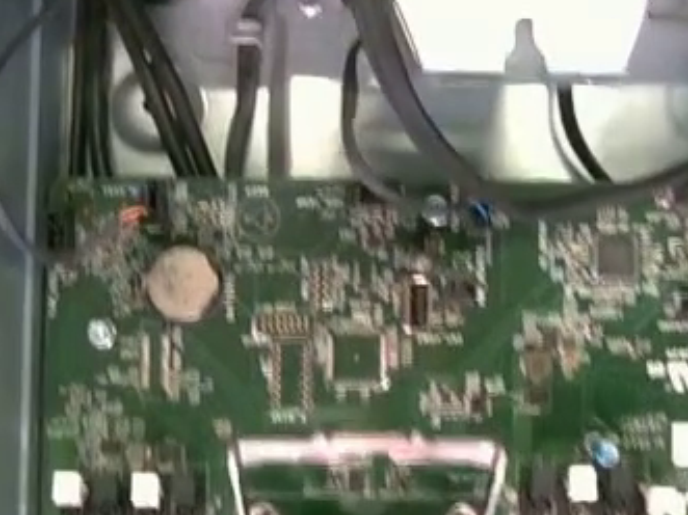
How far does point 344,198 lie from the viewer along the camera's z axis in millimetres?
235

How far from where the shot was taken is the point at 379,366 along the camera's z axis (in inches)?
9.17

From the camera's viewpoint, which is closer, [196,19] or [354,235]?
[354,235]

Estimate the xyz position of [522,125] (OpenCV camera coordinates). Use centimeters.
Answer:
(5.4, -4.0, 25.0)

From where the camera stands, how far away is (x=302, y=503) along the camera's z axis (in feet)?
0.758

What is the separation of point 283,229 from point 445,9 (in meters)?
0.096

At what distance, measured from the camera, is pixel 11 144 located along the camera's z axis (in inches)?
8.49

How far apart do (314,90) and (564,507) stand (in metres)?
0.140

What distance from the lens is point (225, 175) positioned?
245mm

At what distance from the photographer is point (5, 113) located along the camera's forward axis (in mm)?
212

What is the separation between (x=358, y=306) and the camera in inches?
9.20

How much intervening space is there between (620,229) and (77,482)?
0.537 ft

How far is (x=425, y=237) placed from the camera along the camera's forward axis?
0.235m

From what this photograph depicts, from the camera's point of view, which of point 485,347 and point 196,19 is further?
point 196,19

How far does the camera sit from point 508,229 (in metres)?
0.235

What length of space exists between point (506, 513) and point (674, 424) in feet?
0.178

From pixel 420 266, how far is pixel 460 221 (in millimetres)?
20

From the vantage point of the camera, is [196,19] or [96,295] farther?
[196,19]

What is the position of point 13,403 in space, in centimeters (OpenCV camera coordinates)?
(-8.8, 3.9, 22.0)

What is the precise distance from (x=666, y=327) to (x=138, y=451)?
153mm

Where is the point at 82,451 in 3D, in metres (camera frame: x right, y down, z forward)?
(-0.074, 0.055, 0.232)
